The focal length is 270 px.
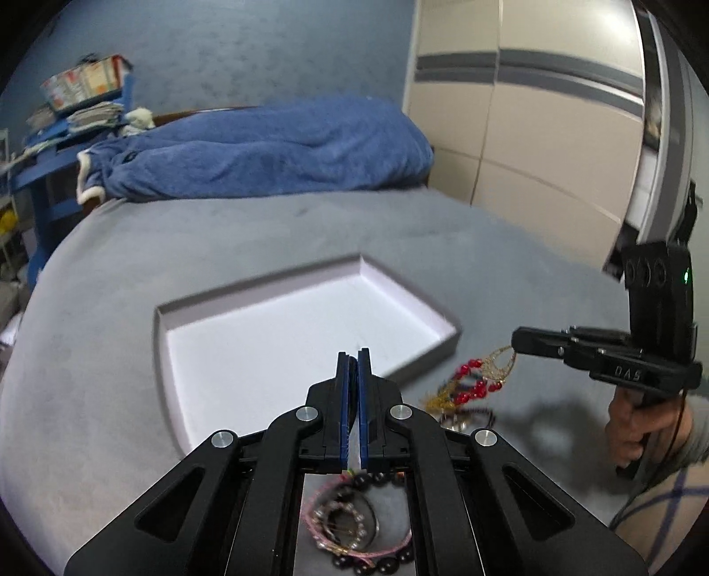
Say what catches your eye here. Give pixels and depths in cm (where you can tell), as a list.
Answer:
- grey bed [222,231]: 51.7 cm
- red bead strand [479,386]
- tray [262,288]: 31.9 cm

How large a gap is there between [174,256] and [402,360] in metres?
0.417

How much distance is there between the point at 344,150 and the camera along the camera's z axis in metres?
0.930

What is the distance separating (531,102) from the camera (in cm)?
92.4

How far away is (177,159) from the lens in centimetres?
69.9

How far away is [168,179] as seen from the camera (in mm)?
688

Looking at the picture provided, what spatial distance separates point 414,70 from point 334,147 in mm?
1399

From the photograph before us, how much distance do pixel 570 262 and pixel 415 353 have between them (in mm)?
622

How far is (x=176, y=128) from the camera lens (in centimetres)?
82.0

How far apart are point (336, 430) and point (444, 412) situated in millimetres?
182

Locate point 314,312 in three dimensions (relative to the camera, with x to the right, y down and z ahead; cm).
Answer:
(-4.8, 2.2, 32.5)

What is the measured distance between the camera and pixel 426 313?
32.3 centimetres

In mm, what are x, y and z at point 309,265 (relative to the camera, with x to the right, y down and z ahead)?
(-58, -36, 350)

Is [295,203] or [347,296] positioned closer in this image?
[347,296]

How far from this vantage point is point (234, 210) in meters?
0.640

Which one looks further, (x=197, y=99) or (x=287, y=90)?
(x=287, y=90)

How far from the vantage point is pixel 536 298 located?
1.378ft

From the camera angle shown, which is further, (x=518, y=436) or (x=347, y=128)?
(x=347, y=128)
